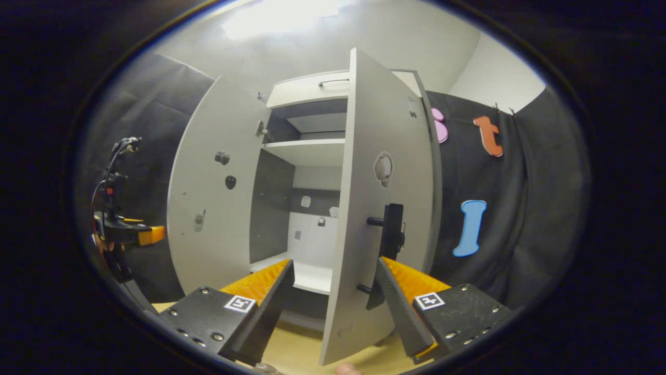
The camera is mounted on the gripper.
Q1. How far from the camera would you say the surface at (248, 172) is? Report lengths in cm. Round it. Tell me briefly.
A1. 48 cm.

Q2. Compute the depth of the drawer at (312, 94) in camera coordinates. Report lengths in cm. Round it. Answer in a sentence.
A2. That's 47 cm.

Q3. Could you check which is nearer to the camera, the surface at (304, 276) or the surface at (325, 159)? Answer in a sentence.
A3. The surface at (304, 276) is closest.

